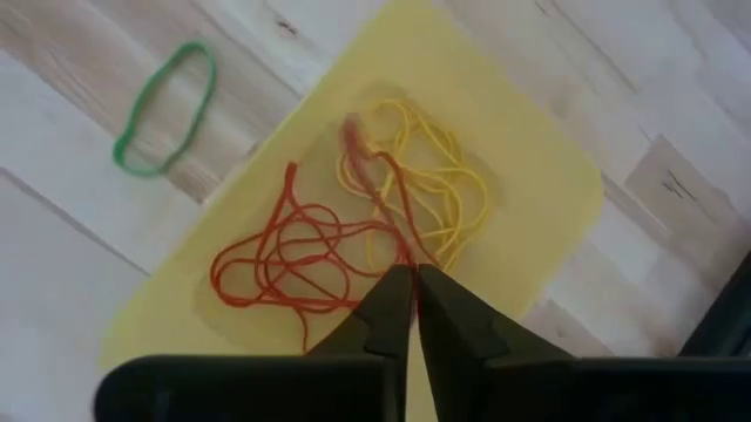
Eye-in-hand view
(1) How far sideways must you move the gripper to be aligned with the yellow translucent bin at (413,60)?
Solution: Right 0.010 m
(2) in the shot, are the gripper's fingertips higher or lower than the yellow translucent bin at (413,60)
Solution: Lower
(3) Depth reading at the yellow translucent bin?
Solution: About 0.220 m
